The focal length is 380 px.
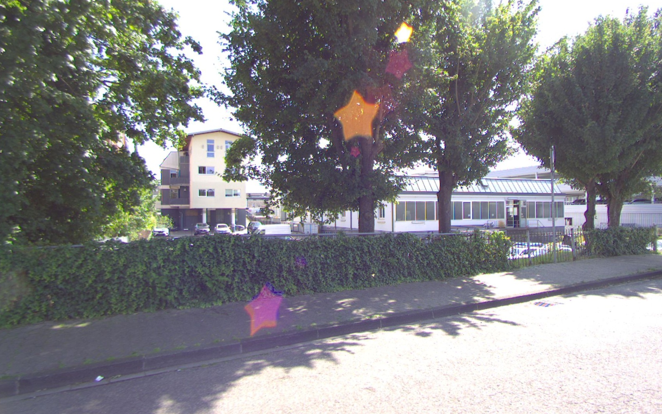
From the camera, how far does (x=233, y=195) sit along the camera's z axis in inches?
2362

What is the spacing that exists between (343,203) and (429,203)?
112 feet

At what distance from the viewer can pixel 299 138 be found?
11.0m

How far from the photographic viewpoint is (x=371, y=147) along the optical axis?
8.64 m

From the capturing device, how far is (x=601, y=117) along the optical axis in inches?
472

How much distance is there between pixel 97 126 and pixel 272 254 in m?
3.92

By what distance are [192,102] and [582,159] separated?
11938 mm

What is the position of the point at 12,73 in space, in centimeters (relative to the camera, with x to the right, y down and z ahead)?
(-406, -163, 483)

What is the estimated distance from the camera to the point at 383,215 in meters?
41.1

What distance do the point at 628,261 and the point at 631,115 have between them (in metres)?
4.24

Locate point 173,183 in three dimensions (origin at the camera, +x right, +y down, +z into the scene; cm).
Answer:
(-2785, -405, 6762)

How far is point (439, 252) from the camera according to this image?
344 inches

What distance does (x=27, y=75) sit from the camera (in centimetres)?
469

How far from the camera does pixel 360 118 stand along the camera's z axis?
8561 millimetres

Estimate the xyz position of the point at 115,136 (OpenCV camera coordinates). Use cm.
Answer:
(-521, -165, 922)

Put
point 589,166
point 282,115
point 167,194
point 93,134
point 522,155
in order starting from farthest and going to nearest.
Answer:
1. point 167,194
2. point 522,155
3. point 589,166
4. point 282,115
5. point 93,134

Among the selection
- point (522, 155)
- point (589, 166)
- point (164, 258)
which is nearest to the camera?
point (164, 258)

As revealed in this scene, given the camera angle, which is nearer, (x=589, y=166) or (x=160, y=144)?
(x=160, y=144)

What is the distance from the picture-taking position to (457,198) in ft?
141

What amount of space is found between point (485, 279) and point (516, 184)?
44430 millimetres

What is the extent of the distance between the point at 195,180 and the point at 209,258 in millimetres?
55001

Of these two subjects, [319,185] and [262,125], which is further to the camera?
[262,125]

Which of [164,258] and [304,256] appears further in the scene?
[304,256]
